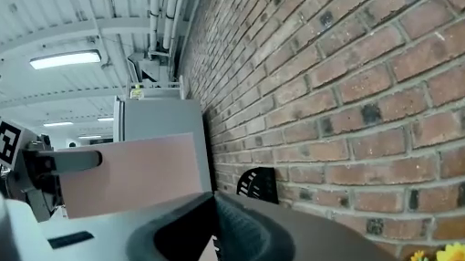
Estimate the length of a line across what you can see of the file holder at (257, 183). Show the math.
Real span ~ 12.9 cm
Edge pixels: (240, 178), (277, 186)
Span in the image = sqrt((277 - 240)**2 + (186 - 178)**2) = 38 px
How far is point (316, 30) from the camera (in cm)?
25.2
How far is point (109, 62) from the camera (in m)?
1.655
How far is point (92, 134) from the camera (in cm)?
366.6
